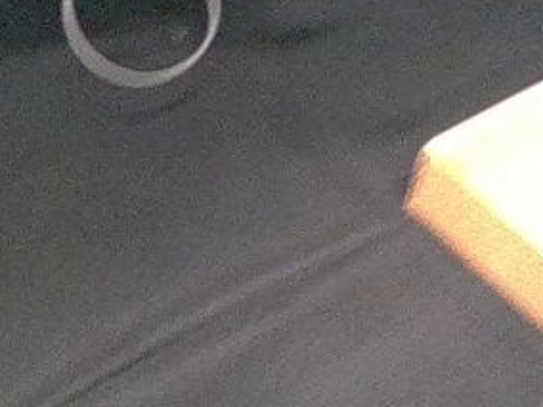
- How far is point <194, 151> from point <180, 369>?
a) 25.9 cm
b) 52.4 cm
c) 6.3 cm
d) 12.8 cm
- d
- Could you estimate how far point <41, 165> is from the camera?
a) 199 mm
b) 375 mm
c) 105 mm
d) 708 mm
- b
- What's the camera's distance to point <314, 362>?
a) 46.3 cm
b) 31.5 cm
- b
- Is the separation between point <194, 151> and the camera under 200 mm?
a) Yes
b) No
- b
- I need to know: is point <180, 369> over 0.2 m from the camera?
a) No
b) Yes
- b
